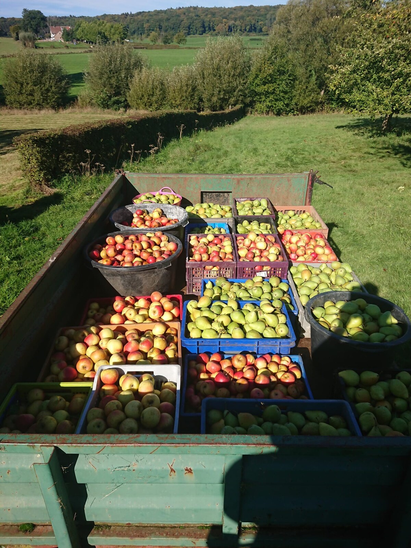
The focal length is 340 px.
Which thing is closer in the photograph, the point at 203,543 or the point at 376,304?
the point at 203,543

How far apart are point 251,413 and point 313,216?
470 centimetres

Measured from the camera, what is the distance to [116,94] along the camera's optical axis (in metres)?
28.5

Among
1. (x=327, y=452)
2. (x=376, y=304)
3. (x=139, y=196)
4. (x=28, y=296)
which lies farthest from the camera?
(x=139, y=196)

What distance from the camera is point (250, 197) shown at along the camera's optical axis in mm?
7020

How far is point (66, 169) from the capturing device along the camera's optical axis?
1140 cm

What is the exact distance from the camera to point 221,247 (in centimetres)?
554

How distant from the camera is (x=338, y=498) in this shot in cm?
195

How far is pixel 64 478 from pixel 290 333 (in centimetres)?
248

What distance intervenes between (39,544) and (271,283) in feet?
11.6

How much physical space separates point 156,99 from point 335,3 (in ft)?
83.2

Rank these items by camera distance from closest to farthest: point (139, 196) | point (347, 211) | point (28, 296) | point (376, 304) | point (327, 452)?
point (327, 452) → point (28, 296) → point (376, 304) → point (139, 196) → point (347, 211)

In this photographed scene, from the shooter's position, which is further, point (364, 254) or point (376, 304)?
point (364, 254)

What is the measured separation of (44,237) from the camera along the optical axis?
8047 mm

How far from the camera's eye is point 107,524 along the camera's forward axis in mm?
2162

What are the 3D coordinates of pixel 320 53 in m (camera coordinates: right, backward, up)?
(10.78, -31.98, 20.64)

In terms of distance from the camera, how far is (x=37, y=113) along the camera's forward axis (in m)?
28.4

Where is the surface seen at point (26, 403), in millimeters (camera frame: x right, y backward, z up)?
(-1532, -2928, -1110)

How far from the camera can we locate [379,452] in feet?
5.65

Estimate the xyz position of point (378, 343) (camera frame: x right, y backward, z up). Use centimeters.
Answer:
(163, -321, -65)

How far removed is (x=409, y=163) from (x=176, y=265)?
13.3 meters

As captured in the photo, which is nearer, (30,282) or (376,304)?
(30,282)

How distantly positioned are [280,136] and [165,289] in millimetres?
19313
